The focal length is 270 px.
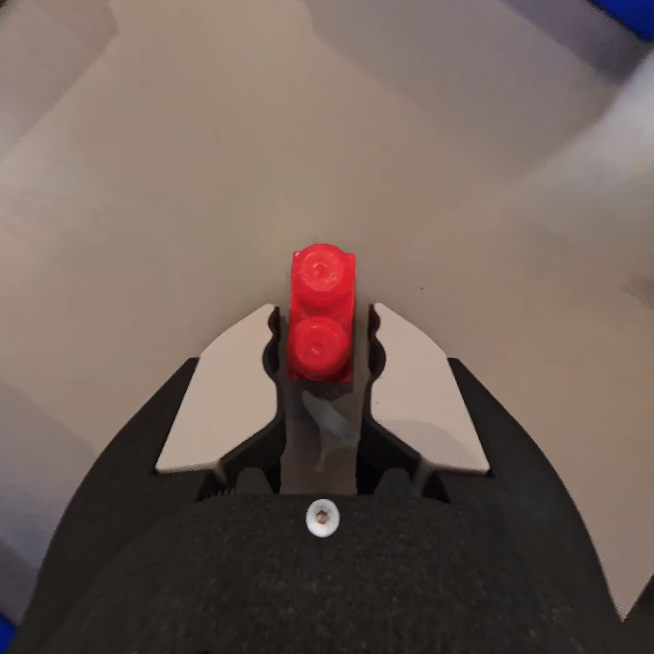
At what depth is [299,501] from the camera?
5.1 cm

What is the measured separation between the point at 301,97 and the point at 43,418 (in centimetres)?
23.1

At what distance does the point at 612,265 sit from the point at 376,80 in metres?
0.17

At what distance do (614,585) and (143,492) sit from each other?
228 millimetres

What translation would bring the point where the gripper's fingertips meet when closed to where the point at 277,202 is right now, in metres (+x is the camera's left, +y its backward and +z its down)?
(0.027, -0.014, -0.062)

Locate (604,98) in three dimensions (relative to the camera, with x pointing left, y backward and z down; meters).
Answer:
(-0.163, -0.161, -0.134)

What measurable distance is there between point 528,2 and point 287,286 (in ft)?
0.74

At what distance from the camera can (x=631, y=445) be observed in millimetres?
147

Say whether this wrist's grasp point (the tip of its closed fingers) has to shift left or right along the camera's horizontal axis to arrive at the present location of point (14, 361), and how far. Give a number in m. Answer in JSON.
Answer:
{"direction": "left", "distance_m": 0.170}

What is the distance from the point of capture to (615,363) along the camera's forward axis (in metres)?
0.15

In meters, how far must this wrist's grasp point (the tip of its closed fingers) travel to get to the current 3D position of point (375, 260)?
0.04

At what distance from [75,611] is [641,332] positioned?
0.792 feet

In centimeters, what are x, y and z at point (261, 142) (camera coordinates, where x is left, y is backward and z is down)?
(3.8, -15.9, -10.7)

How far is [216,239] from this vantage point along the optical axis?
156 millimetres

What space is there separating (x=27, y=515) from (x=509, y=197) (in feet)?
1.03

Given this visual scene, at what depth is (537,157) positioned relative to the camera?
15.9cm

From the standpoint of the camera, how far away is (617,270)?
154 mm

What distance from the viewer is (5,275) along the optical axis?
15.3cm

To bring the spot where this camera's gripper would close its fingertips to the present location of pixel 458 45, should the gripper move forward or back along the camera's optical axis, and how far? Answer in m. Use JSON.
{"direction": "forward", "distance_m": 0.020}

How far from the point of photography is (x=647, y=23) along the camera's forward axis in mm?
156

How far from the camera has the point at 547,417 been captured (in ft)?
0.49

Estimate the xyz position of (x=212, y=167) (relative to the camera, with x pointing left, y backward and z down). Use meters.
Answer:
(0.066, -0.158, -0.092)
